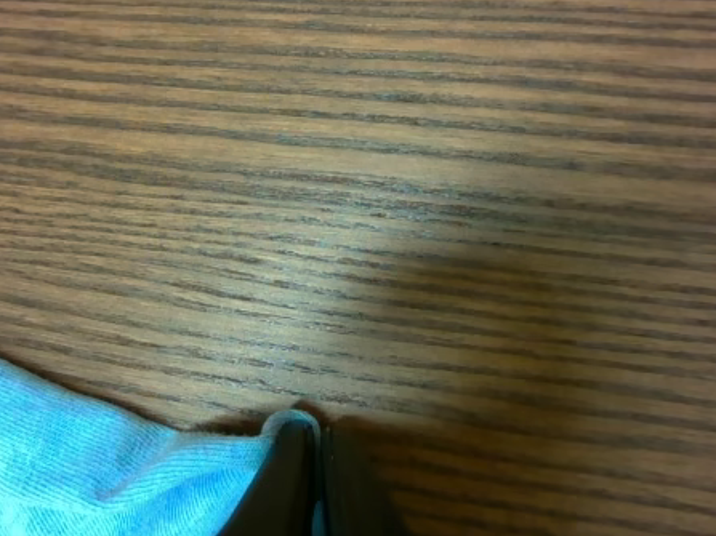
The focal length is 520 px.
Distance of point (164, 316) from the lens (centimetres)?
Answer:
10.4
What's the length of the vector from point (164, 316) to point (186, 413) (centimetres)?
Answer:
2.0
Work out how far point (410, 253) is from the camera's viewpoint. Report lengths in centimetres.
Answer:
10.0
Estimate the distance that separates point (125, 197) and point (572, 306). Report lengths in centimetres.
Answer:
9.1
